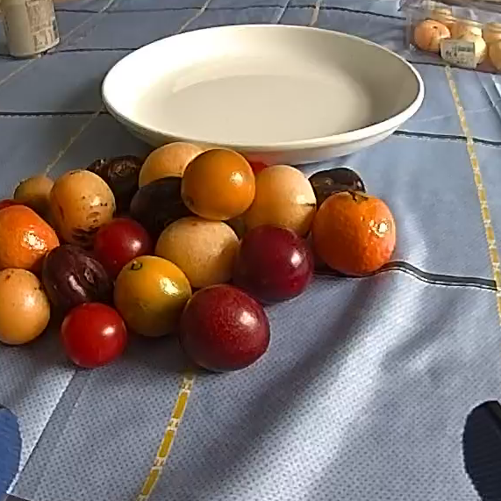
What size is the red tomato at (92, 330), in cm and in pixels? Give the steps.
Actual size ≈ 3.0 cm
Edge pixels: (82, 304), (105, 364)
Apparent size = √((105 − 82)² + (364 − 304)²) = 64 px
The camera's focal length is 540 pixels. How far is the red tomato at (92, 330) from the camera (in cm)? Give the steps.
Depth = focal length × actual size / apparent size = 540 × 3.0 / 64 = 25.3 cm
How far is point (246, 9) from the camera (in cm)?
66.7
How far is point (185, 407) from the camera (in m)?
0.235
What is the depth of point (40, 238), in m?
0.275
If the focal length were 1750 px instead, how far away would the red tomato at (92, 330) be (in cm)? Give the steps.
Depth = focal length × actual size / apparent size = 1750 × 3.0 / 64 = 82.0 cm
